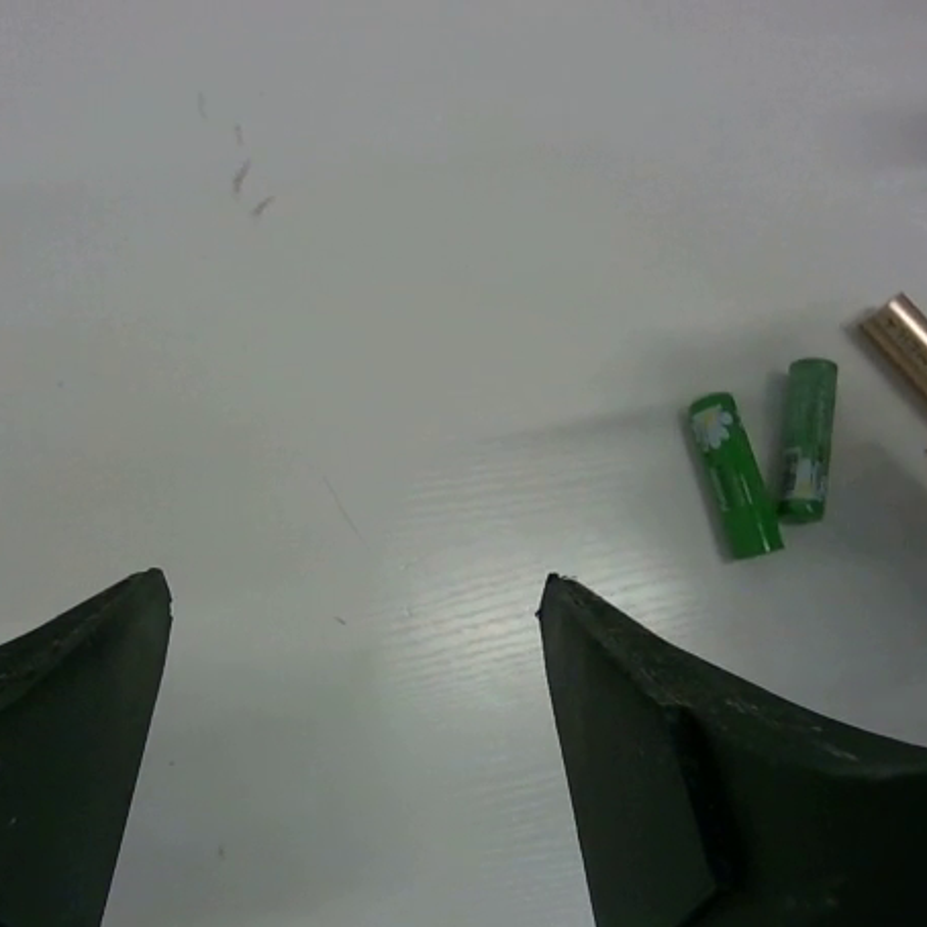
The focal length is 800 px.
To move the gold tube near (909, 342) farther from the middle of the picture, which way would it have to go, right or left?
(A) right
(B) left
A
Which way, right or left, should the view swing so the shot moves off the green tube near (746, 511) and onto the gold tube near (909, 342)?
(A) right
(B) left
A
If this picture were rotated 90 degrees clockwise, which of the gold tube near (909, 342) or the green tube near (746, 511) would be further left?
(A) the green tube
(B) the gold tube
A
